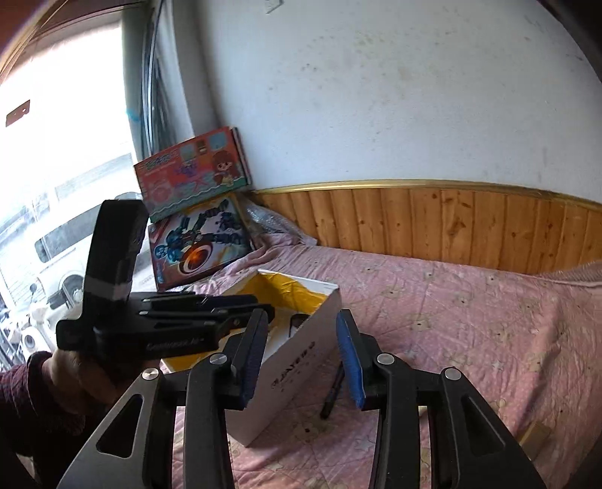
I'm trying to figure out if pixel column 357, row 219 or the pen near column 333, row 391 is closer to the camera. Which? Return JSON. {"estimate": "pen near column 333, row 391"}
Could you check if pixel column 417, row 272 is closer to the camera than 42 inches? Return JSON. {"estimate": true}
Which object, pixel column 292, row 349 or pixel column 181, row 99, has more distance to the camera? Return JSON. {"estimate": "pixel column 181, row 99"}
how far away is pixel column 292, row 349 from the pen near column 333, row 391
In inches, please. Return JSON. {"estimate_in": 4.2}
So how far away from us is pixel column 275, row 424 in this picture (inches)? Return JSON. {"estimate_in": 11.8}
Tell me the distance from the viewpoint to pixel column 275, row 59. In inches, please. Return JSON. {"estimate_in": 23.6}
